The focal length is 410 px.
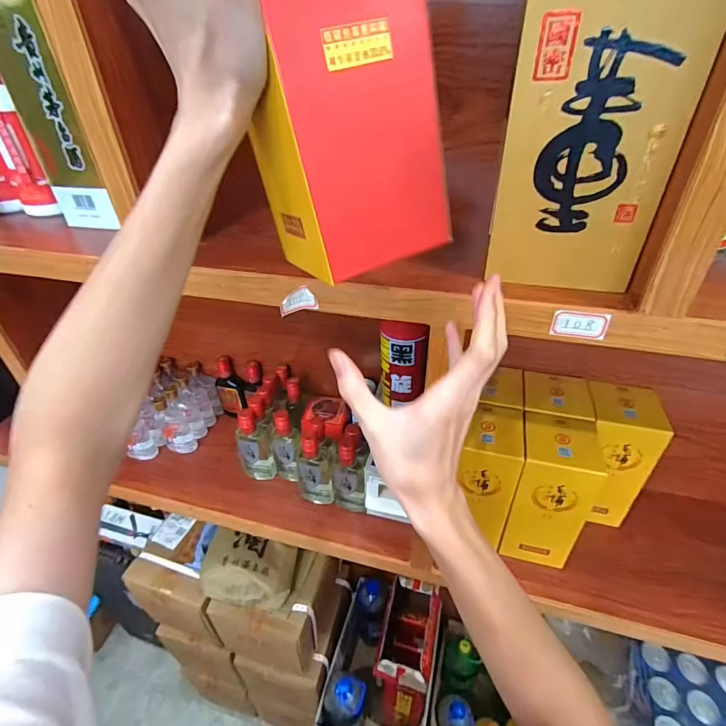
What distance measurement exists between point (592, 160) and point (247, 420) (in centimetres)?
61.7

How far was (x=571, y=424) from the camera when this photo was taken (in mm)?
595

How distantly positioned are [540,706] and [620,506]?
46.0cm

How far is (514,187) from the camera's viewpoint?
0.342 meters

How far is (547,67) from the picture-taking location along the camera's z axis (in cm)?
29.2

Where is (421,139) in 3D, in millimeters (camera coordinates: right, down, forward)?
(37, -143, 265)

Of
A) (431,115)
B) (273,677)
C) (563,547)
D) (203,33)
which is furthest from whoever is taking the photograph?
(273,677)

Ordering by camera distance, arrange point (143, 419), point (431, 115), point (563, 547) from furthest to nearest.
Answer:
point (143, 419) → point (563, 547) → point (431, 115)

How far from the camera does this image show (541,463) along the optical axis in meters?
0.542

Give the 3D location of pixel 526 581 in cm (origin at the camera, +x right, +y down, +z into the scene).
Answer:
(26.0, 34.8, 66.3)

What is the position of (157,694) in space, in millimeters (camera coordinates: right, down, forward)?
(-652, 1054, 1319)

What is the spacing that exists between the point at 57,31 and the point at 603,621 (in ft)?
3.037

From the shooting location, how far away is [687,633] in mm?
581

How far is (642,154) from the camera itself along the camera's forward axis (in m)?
0.306

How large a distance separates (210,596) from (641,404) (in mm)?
927

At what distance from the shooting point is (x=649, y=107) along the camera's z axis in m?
0.289

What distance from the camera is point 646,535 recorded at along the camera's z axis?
0.713m

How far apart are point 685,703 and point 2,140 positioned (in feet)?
4.863

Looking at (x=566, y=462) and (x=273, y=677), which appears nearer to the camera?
(x=566, y=462)

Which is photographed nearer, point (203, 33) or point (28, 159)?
point (203, 33)

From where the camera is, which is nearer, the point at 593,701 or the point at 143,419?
the point at 593,701

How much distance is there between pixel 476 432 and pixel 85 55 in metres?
0.579

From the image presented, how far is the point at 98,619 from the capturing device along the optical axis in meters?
1.403
